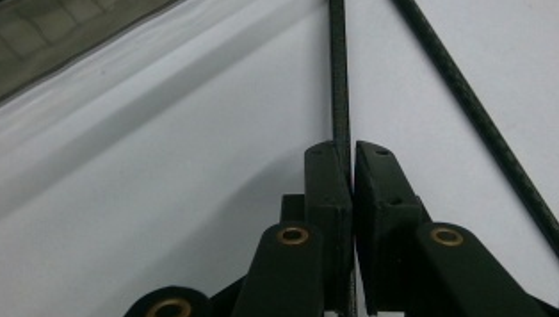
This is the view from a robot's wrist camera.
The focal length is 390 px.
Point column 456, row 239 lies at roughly 69 mm from the camera.
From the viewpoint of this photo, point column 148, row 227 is 118 mm away.
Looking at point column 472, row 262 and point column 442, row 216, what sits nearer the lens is point column 472, row 262.
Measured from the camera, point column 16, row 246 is 116 mm away.
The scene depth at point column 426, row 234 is 70 mm.
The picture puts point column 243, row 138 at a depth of 128 mm.
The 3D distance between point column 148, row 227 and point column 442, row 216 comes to 91 mm.
